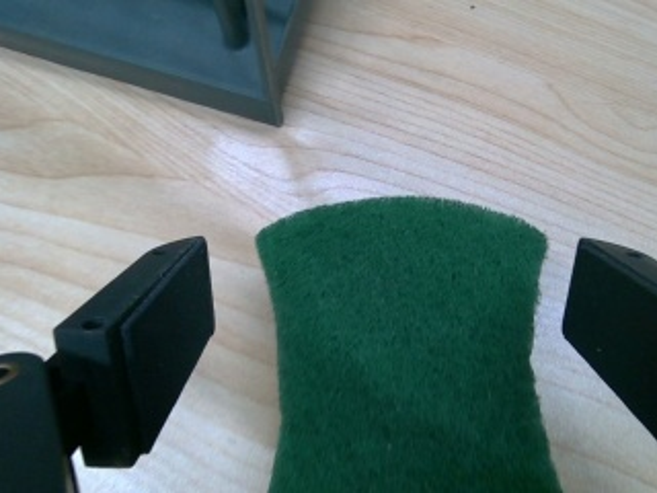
Distance between the green sponge at <405, 350> and point <387, 268> please
Give it in inches. Return JSON.

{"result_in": 0.8}

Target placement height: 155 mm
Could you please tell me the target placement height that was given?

The target placement height given is 155 mm.

nearer the camera? the green sponge at <405, 350> or point <557, 81>
Return JSON.

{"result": "green sponge at <405, 350>"}

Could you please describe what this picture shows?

A fuzzy green pad lies on a light wood-grain surface between two black gripper fingers, with part of a dark grey-blue object at the top left.

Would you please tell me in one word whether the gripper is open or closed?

Open

camera distance: point <516, 241> less than point <606, 288>? Return JSON.

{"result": false}

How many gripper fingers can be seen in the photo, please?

There are two gripper fingers in view.

Camera distance of point <571, 44> (inches)? Return JSON.

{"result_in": 6.7}

